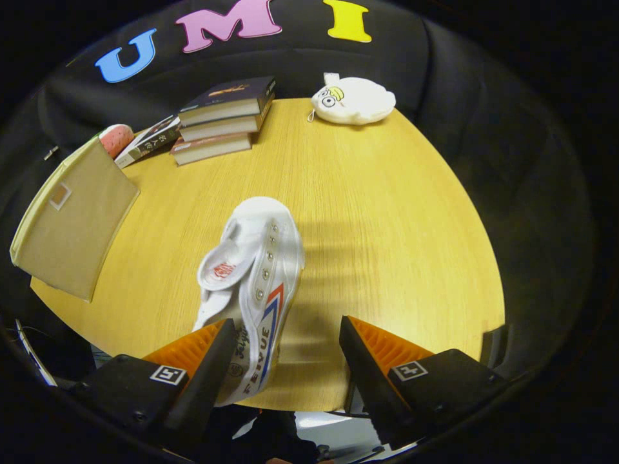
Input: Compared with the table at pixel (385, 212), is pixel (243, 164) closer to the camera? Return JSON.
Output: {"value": false}
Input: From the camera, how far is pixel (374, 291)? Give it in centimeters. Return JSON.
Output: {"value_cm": 20.8}
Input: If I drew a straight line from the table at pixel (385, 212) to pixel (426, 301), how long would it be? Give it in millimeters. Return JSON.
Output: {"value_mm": 139}
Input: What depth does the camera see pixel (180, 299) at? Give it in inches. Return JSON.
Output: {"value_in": 8.0}
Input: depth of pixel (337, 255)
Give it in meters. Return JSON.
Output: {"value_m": 0.235}
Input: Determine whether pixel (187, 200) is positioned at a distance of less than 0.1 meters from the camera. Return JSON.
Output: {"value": false}
